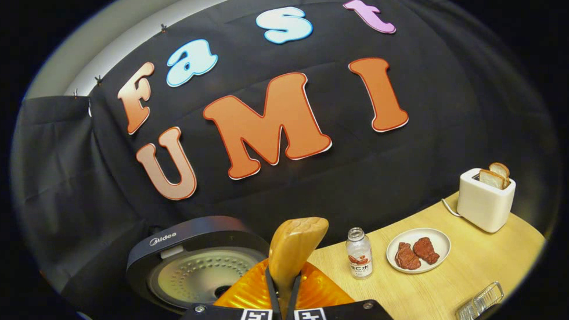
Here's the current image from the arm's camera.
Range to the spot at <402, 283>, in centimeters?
30.0 centimeters.
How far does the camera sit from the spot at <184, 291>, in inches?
The depth is 6.4 inches.
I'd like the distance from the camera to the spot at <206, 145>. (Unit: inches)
Maybe 24.0 inches.
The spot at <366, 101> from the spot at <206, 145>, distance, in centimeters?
Roughly 57.4 centimeters in a straight line.
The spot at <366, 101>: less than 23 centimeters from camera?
Nope.
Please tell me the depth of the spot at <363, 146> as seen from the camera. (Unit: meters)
The depth is 0.593 meters.
